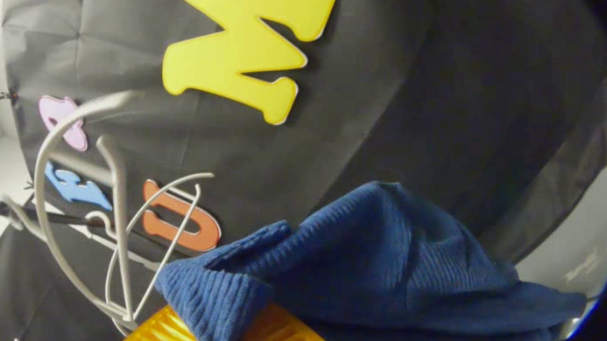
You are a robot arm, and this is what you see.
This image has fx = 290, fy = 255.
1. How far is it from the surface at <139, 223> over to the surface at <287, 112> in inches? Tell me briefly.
My estimate is 26.2 inches.
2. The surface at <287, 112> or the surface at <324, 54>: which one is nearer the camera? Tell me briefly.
That would be the surface at <324, 54>.
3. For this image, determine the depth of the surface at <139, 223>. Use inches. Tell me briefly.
About 31.7 inches from the camera.
